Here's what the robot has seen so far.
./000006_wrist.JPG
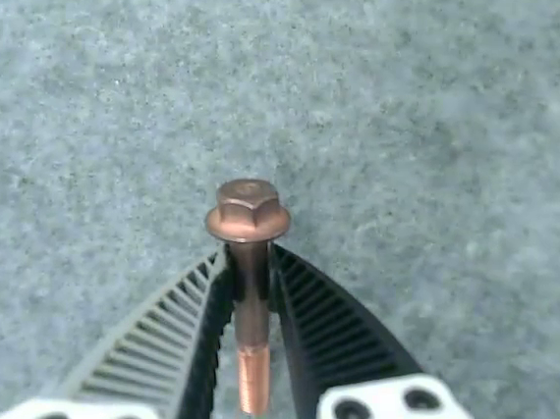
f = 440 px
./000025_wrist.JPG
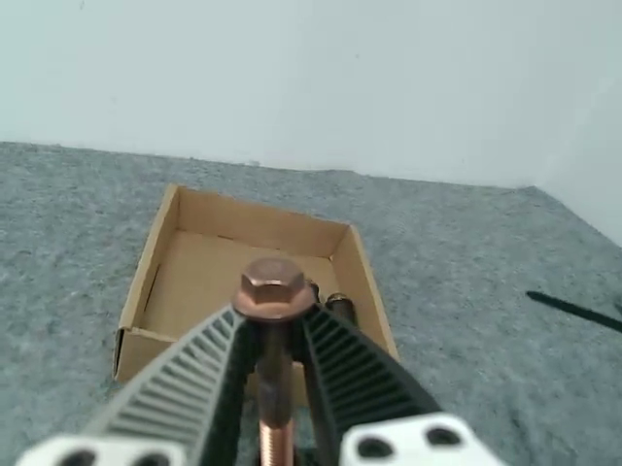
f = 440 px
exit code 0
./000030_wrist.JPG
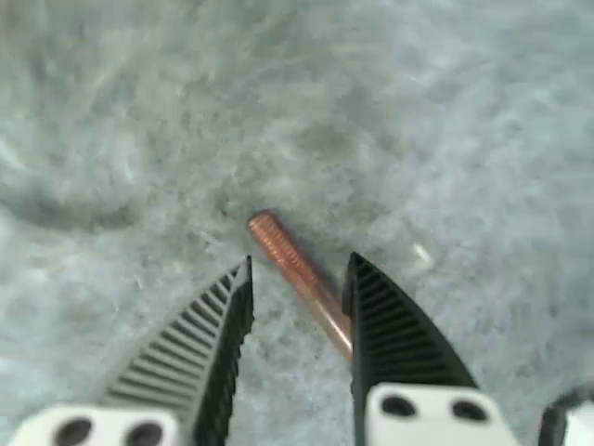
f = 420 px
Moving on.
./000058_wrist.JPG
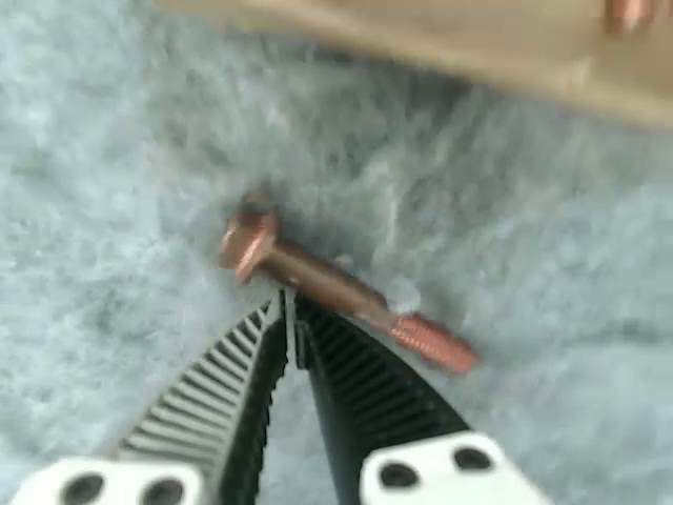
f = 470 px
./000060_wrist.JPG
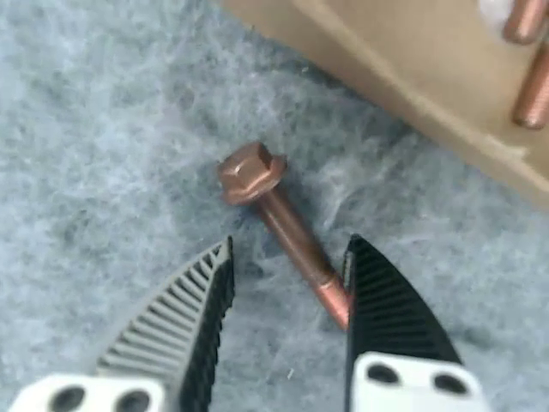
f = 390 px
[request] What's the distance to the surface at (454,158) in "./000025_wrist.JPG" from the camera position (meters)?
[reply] 0.639 m
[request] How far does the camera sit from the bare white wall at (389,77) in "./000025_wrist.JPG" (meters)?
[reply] 0.526 m
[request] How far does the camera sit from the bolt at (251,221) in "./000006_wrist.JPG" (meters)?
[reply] 0.109 m
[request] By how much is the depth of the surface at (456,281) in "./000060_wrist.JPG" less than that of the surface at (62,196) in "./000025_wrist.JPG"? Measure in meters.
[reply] 0.241 m
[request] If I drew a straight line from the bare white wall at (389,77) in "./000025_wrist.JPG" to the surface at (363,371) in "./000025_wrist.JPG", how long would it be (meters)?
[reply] 0.493 m
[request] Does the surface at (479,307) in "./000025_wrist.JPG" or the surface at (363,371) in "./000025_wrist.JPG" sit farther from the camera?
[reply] the surface at (479,307) in "./000025_wrist.JPG"
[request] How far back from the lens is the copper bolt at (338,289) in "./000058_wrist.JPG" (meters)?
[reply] 0.117 m
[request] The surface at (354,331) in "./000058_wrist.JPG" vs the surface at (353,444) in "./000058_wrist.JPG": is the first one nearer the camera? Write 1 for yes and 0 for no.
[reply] 0
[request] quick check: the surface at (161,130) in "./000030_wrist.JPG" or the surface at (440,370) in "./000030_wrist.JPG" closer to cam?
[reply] the surface at (440,370) in "./000030_wrist.JPG"
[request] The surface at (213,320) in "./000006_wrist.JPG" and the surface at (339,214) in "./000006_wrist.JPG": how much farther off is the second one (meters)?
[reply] 0.043 m
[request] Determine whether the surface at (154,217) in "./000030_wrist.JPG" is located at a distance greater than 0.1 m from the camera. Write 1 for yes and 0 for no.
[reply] 1
